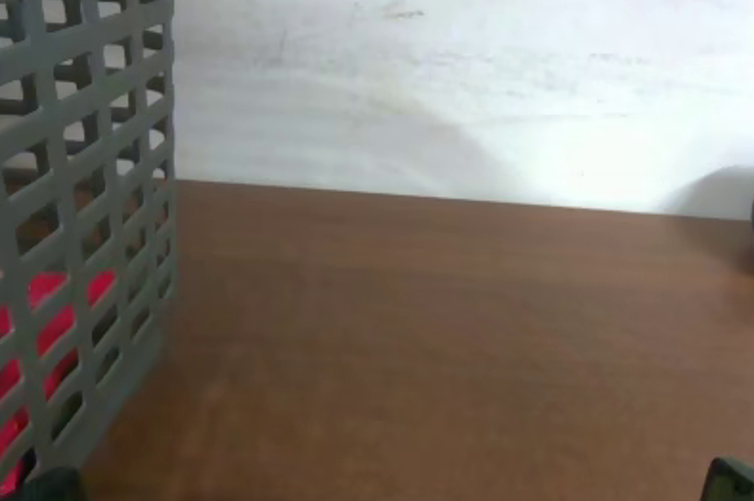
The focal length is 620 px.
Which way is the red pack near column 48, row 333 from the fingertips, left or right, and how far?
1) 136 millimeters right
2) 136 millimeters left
2
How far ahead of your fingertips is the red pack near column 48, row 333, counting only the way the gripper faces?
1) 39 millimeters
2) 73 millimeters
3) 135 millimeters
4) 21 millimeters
3
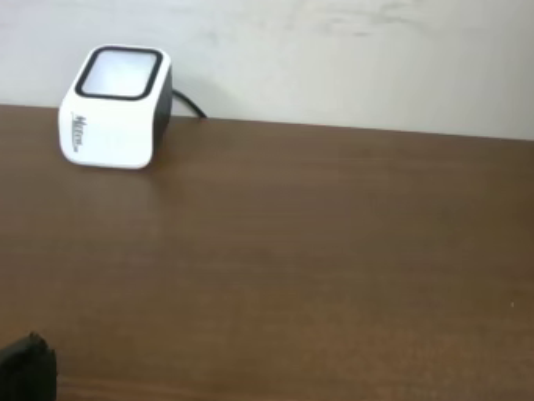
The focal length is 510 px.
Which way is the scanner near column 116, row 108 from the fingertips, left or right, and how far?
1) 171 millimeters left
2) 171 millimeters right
1
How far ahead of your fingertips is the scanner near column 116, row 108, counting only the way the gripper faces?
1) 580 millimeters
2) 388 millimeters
2
